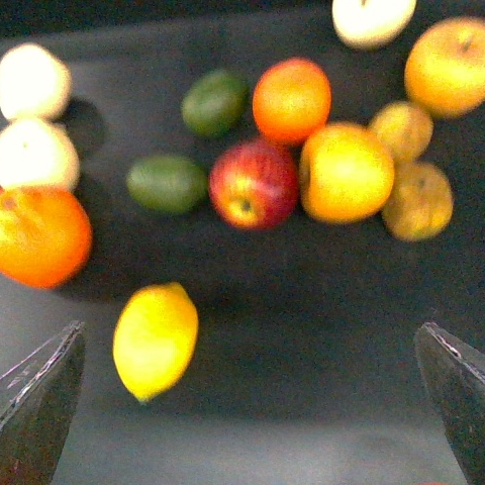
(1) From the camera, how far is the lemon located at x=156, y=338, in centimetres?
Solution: 30.2 centimetres.
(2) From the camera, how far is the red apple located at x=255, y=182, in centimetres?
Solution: 34.6 centimetres.
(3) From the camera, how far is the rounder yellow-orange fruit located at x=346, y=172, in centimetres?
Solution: 33.7 centimetres.
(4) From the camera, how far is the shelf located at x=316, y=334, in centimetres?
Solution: 34.5 centimetres.
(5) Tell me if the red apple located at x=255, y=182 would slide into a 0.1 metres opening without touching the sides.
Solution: yep
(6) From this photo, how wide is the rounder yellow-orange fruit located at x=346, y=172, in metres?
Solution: Close to 0.080 metres.
